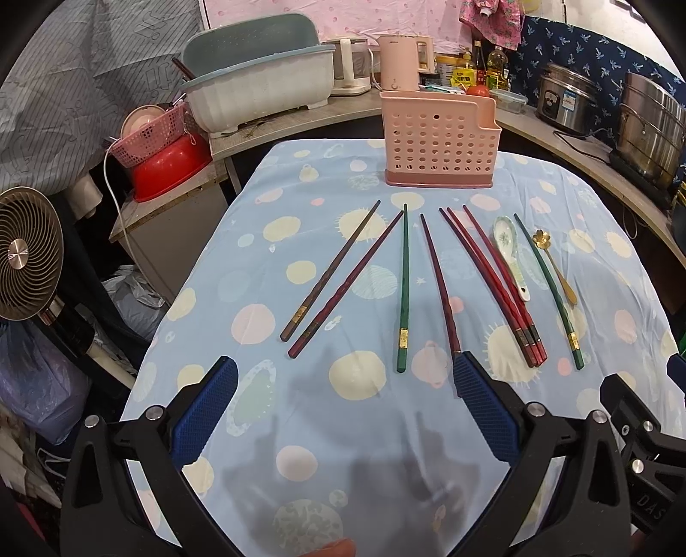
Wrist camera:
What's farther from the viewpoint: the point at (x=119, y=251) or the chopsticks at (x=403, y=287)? Ranking the point at (x=119, y=251) and the chopsticks at (x=403, y=287) by depth, the farther comes out as the point at (x=119, y=251).
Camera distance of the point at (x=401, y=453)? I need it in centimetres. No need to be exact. In this image, the depth of the point at (x=401, y=453) is roughly 16 cm.
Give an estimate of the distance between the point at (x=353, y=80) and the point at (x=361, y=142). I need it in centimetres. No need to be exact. Between the point at (x=353, y=80) and the point at (x=361, y=142), the distance is 41 cm.
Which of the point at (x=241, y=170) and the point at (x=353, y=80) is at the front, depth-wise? Depth-wise, of the point at (x=241, y=170) and the point at (x=353, y=80), the nearer is the point at (x=241, y=170).
